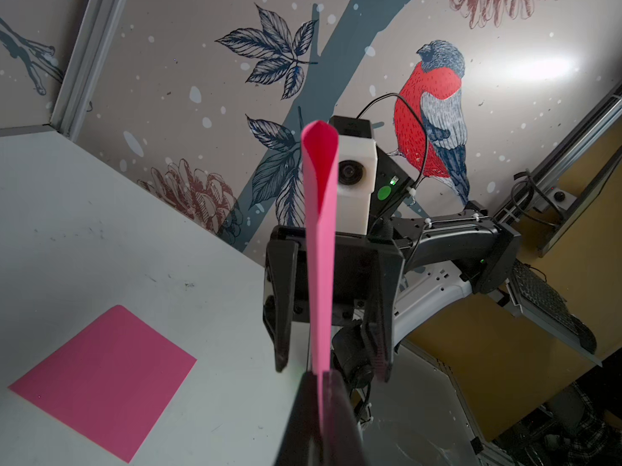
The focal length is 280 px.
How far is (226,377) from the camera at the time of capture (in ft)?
1.546

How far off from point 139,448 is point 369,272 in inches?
13.40

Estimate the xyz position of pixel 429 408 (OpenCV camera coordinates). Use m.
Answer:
(0.305, 0.422, 0.731)

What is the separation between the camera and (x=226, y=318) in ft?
1.832

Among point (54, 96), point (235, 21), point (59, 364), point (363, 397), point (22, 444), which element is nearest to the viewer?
point (22, 444)

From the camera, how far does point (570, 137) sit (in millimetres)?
647

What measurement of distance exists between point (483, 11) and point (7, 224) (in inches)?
36.70

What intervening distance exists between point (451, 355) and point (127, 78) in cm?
121.5

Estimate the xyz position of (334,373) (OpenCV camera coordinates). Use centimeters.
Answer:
(0.8, 4.3, 9.4)

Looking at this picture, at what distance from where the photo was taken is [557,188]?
2.210 feet

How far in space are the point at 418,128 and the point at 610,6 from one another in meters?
0.439

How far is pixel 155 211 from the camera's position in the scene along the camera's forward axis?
0.665 m

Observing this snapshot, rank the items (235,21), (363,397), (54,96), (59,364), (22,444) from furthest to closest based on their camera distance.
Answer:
(54,96), (235,21), (363,397), (59,364), (22,444)

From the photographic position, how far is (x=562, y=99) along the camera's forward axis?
623 millimetres

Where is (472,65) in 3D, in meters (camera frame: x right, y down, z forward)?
(0.367, -0.356, 0.613)

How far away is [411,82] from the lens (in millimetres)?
637

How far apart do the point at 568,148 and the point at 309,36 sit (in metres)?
0.657

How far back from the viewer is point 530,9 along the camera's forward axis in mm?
563

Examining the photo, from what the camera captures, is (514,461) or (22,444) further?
(514,461)

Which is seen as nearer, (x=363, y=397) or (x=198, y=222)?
(x=363, y=397)

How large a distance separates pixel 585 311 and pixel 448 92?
816mm

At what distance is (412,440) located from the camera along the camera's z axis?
1.993 ft
